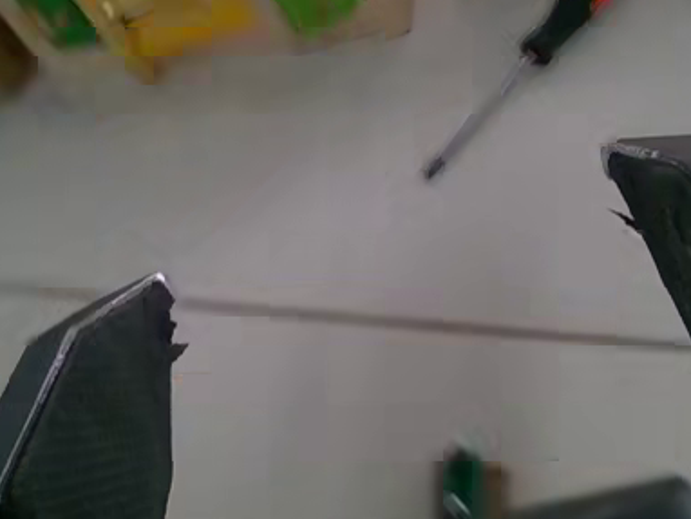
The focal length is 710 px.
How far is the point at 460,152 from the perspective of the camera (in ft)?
1.17

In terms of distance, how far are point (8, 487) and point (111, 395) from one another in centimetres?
1.9

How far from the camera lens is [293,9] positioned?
424mm

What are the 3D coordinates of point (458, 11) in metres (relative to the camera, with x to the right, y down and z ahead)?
(0.071, -0.155, 0.431)

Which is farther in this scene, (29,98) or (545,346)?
(29,98)

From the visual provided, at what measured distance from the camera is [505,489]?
10.00 inches

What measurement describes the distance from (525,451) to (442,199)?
0.415 ft

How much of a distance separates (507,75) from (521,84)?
0.43 inches

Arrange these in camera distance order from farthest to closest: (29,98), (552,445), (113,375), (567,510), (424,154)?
(29,98)
(424,154)
(552,445)
(113,375)
(567,510)

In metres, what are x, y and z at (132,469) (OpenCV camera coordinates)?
(-0.025, 0.024, 0.085)

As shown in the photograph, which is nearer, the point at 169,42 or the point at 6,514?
the point at 6,514

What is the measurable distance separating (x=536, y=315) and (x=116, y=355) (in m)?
0.23

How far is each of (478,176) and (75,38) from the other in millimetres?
316

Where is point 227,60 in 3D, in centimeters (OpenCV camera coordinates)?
(-7.6, -12.8, 44.4)

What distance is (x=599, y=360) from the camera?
0.28 metres

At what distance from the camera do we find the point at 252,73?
0.43 meters

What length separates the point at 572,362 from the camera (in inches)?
10.97

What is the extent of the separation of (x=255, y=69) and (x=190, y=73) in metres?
0.05

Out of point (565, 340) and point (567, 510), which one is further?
point (565, 340)

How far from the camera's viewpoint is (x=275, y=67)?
1.408ft

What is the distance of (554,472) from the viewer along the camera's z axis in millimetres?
255

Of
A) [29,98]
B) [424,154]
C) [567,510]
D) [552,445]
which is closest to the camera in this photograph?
[567,510]

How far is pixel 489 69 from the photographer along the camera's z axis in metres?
0.39
